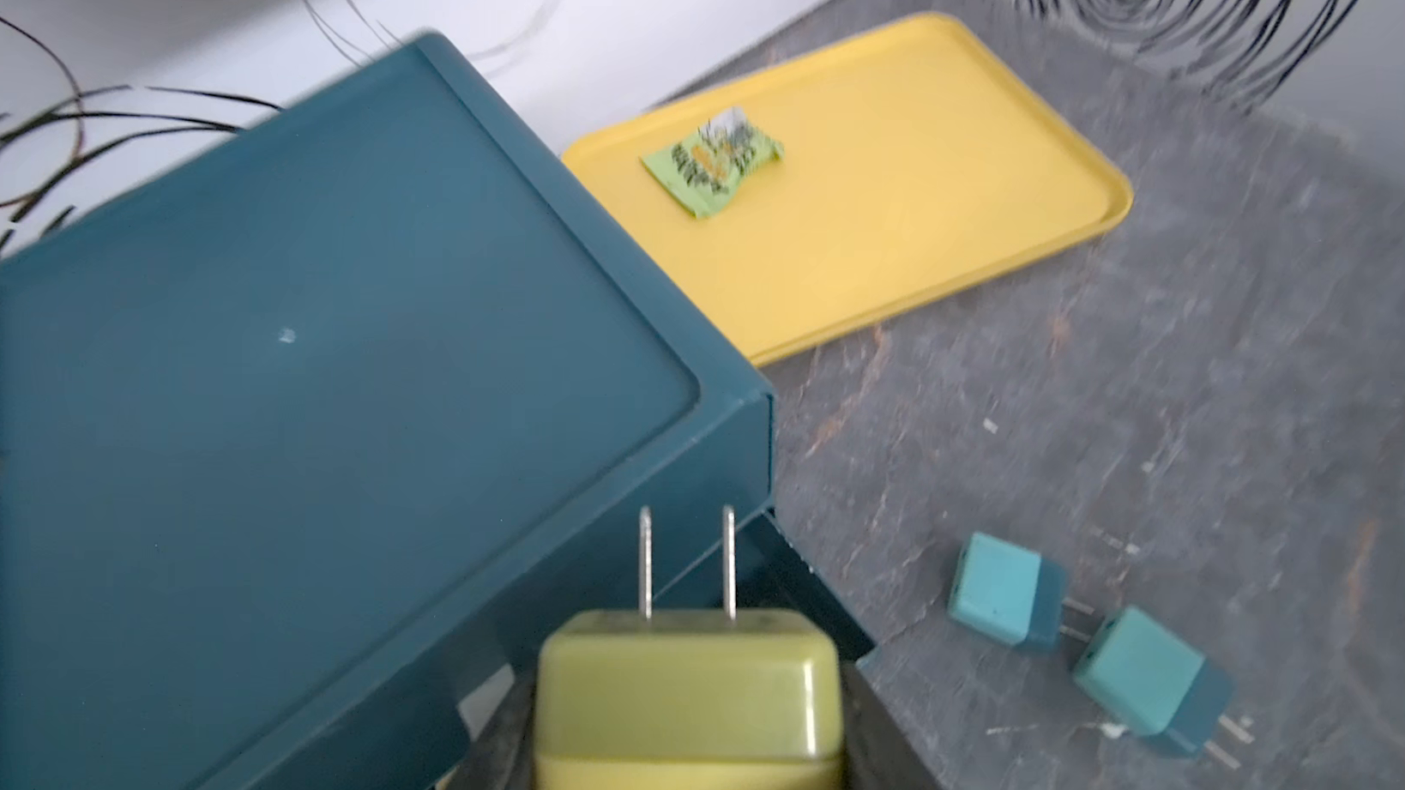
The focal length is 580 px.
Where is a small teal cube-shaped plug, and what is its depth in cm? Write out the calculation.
Pixel: (1007, 587)
Edge pixels: (994, 639), (1027, 549)
Size in the image = sqrt((1027 - 994)^2 + (639 - 549)^2) = 96 px
True size ≈ 4.5 cm
Depth = focal length * true size / size in the image = 580 * 4.5 / 96 = 27.2 cm
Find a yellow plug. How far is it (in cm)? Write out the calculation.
Pixel: (686, 705)
Edge pixels: (537, 690), (839, 690)
Size in the image = 839 - 537 = 302 px
True size ≈ 4.0 cm
Depth = focal length * true size / size in the image = 580 * 4.0 / 302 = 7.7 cm
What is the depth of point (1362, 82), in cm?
42.7
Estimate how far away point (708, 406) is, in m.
0.131
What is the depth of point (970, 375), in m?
0.368
